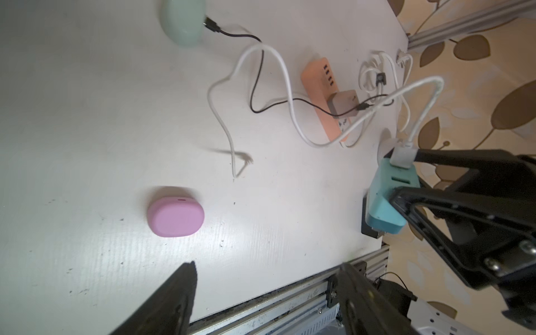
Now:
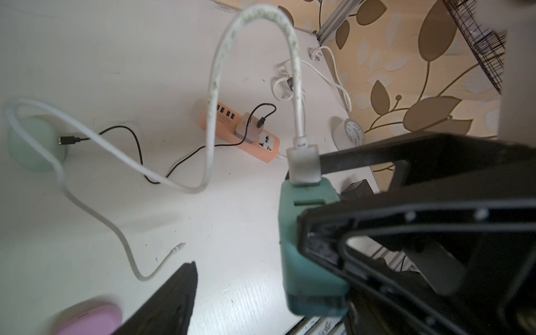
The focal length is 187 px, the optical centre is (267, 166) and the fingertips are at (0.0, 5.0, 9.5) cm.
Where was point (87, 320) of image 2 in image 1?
[184, 206]
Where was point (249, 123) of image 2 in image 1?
[350, 101]
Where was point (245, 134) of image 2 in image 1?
[336, 108]
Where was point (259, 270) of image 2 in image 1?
[293, 227]
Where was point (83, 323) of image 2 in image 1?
[181, 207]
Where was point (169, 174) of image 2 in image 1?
[265, 109]
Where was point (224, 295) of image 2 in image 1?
[265, 233]
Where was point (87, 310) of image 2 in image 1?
[183, 197]
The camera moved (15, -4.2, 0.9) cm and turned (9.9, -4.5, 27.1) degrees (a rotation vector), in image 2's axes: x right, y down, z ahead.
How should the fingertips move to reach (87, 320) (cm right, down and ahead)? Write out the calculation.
Match in image 1: (184, 206)
Lens distortion: small
Corrected for the turn = (184, 206) rotated by (-9.9, 4.5, -27.1) degrees = (231, 271)
Parallax in x = 231 − 87 = 144 px
Pixels from centre = 231 − 267 = -36 px
Depth = (focal length × move right − pixels from centre × move ahead) ÷ parallax = (187 × 15 − (-36) × 0.9) ÷ 144 = (2805 − (-32.4)) ÷ 144 = 2837.4 ÷ 144 = 19.7 cm
Right of the camera ≈ -19.0 cm
Down from the camera ≈ 15.2 cm
Offset = (right, down, depth) − fingertips = (-19.0, 15.2, 19.7) − (0.0, 5.0, 9.5) = (-19.0, 10.2, 10.2) cm
Between the fingers? no
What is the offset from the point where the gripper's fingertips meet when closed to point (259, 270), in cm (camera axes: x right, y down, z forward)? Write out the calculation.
Match in image 1: (293, 227)
Lens distortion: small
Corrected for the turn = (293, 227) rotated by (-9.9, 4.5, -27.1) degrees = (345, 241)
Parallax in x = 345 − 259 = 86 px
Pixels from centre = 345 − 267 = 78 px
Depth = (focal length × move right − pixels from centre × move ahead) ÷ parallax = (187 × 15 − 78 × 0.9) ÷ 86 = (2805 − 70.2) ÷ 86 = 2734.8 ÷ 86 = 31.8 cm
Right of the camera ≈ -1.2 cm
Down from the camera ≈ 16.5 cm
Offset = (right, down, depth) − fingertips = (-1.2, 16.5, 31.8) − (0.0, 5.0, 9.5) = (-1.2, 11.5, 22.3) cm
Between the fingers? no
